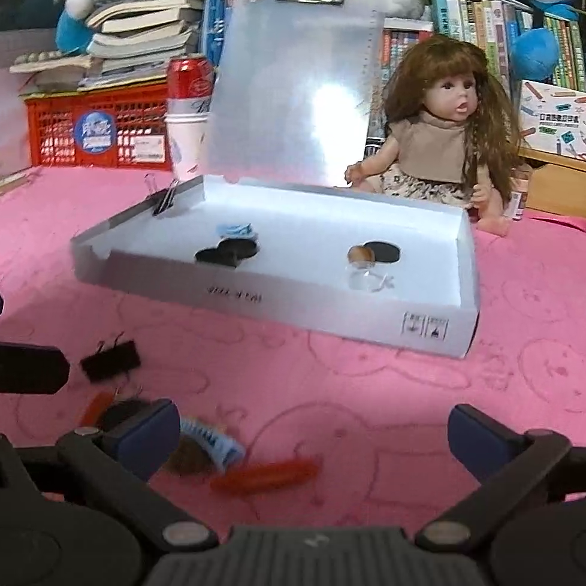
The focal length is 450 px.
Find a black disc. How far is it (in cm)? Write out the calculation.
Location: (241, 247)
Endpoints: (219, 249), (257, 249)
Size in pixels = 257 - 219 = 38 px
Physical size ~ 3.3 cm
Distance from the camera = focal length * physical size / size in pixels = 450 * 3.3 / 38 = 39.1 cm
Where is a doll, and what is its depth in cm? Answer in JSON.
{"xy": [450, 147], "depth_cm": 50.3}
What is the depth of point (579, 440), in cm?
20.5
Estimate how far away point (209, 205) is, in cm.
49.2
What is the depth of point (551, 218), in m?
0.547
